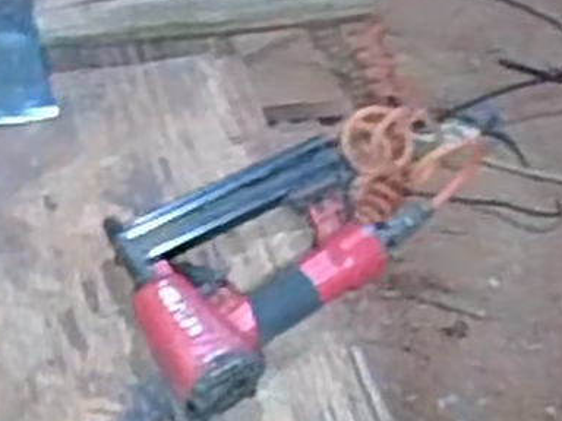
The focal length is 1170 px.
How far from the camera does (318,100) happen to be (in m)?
1.89

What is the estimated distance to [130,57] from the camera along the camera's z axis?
1024 mm

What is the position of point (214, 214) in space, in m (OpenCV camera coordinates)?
(-0.053, 0.003, 0.925)

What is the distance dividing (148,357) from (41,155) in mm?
205

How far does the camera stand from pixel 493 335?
1.65 metres

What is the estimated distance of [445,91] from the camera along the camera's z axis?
193.4 cm

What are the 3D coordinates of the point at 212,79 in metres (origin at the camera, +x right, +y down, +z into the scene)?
(-0.059, -0.114, 1.025)

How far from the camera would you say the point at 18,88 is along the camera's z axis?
995mm

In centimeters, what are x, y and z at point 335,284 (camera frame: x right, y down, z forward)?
(4.2, 5.7, 89.8)

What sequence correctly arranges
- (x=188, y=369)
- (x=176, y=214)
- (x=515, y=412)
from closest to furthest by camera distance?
(x=188, y=369) < (x=176, y=214) < (x=515, y=412)

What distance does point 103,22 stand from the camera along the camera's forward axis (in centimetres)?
102.2

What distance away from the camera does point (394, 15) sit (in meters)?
2.03

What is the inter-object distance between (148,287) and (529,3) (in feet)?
4.62

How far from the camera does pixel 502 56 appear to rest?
1.99m

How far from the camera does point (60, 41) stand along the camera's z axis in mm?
1011

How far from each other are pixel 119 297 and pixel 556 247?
99.4cm

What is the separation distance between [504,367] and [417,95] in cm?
51.0

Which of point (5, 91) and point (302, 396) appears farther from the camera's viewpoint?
point (5, 91)

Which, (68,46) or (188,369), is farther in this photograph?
(68,46)

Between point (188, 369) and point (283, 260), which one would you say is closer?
point (188, 369)

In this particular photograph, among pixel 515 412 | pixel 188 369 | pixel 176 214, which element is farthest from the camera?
pixel 515 412

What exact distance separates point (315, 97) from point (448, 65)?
9.69 inches

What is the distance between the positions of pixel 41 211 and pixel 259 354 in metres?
0.23
